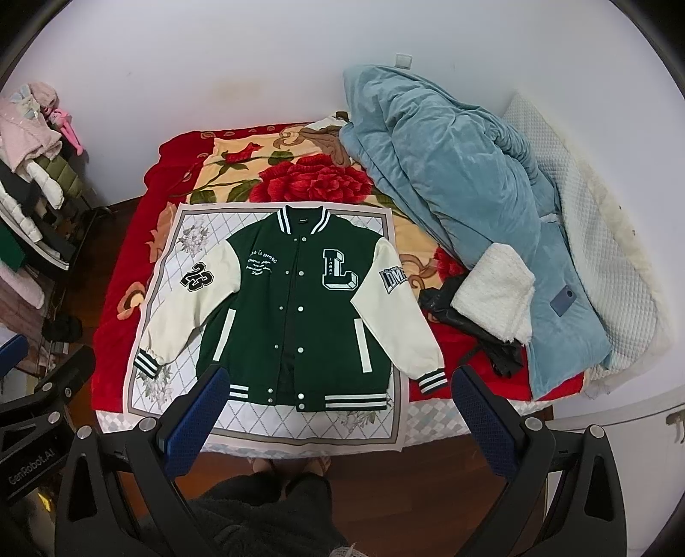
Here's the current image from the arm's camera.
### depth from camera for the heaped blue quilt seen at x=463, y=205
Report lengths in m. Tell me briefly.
Maybe 0.684 m.

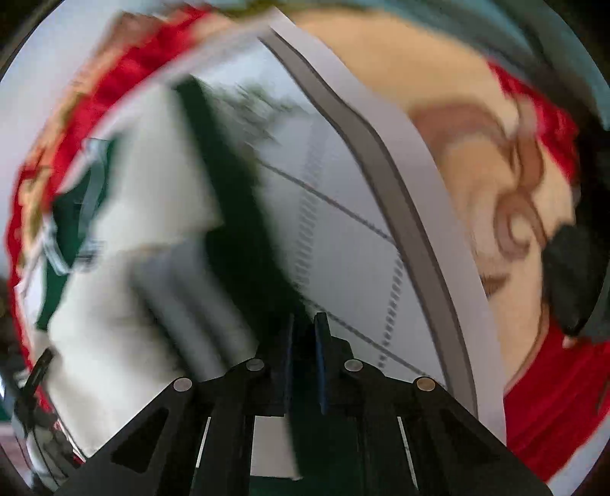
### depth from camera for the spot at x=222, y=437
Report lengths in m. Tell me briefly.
Maybe 0.038 m.

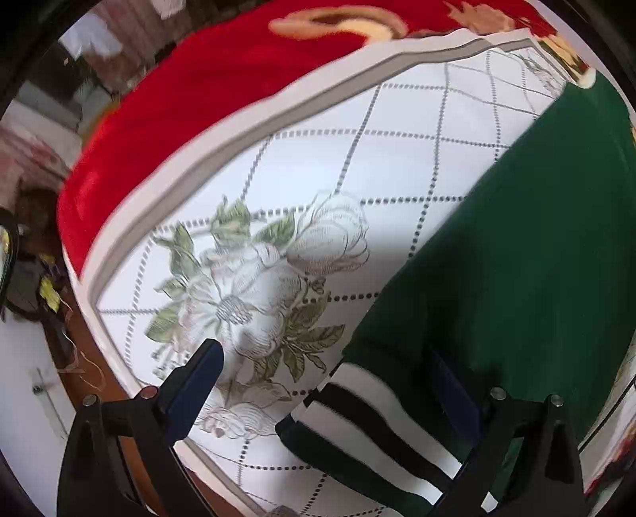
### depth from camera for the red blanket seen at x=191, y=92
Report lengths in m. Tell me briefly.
Maybe 0.149 m.

